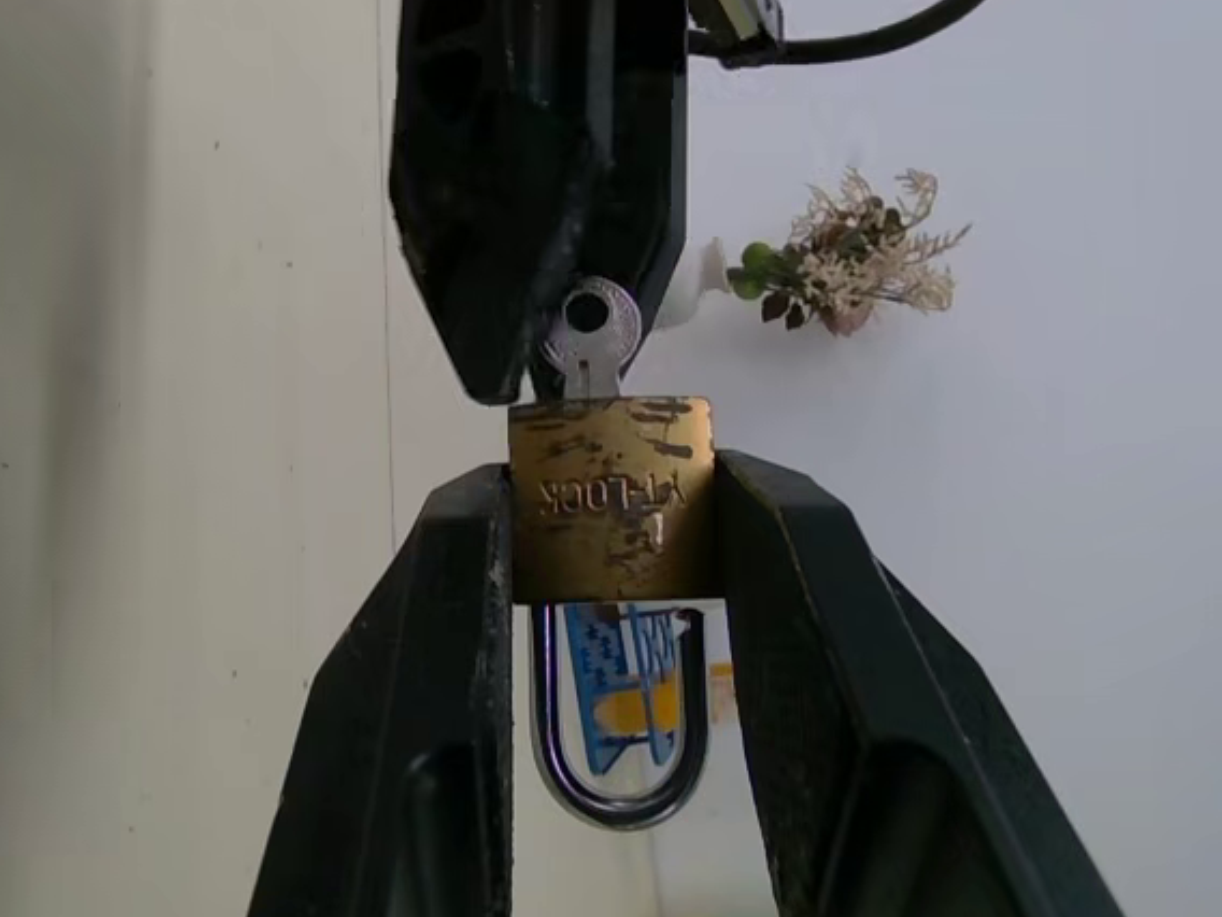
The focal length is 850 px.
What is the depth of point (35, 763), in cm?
16.8
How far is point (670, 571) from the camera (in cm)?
9.4
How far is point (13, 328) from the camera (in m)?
0.18
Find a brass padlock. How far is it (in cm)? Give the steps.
Location: (614, 498)
Opposite edges: (610, 398), (615, 600)
Size in the image = √((615 - 610)² + (600 - 398)²) = 202 px
Physical size ≈ 2.3 cm
Distance = focal length × physical size / size in the image = 850 × 2.3 / 202 = 9.7 cm
